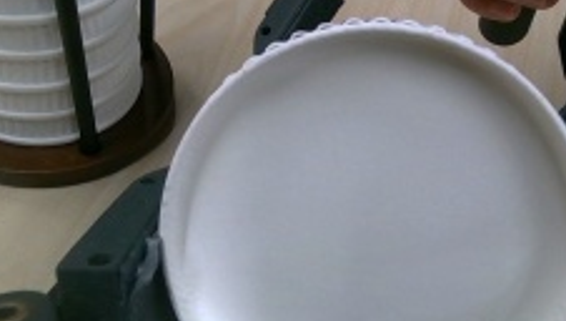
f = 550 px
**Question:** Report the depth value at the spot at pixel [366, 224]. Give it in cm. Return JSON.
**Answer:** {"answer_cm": 7.6}

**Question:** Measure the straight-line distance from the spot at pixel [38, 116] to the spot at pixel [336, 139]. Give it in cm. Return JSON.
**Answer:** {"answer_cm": 17.0}

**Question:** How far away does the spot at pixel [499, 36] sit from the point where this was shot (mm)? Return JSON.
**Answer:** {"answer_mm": 241}

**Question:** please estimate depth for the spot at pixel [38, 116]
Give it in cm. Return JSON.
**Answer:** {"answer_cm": 21.2}

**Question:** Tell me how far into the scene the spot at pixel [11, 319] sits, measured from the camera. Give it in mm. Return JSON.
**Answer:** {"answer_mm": 67}

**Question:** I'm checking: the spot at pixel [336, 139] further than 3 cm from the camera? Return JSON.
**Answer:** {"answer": true}

